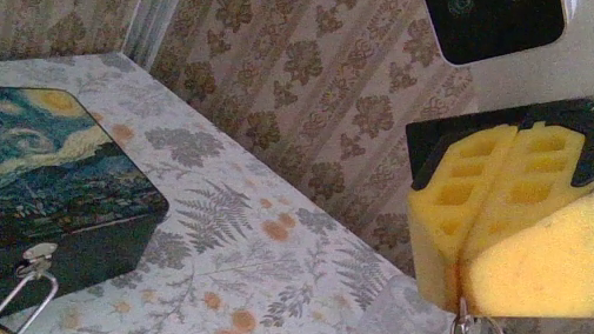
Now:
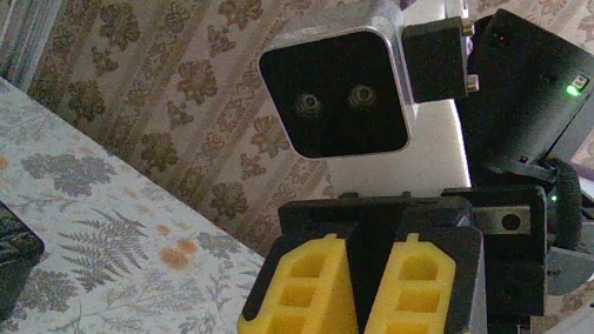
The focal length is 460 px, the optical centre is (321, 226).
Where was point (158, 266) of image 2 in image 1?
[260, 236]
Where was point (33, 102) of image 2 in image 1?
[154, 81]
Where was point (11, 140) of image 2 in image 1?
[137, 114]
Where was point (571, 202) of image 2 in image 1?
moved
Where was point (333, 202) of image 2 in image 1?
moved
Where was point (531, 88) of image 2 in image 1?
moved
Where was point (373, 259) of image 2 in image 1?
moved
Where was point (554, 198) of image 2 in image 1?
out of view
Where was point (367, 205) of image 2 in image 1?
moved
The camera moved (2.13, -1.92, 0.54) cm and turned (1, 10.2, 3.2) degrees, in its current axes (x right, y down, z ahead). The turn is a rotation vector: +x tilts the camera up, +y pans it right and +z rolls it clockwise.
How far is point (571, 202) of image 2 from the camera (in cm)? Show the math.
Match in image 1: it moved, so can't triangulate
Depth by eye ≈ 23.2 cm
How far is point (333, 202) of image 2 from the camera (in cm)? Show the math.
Match in image 1: it moved, so can't triangulate
Depth by eye ≈ 17.1 cm
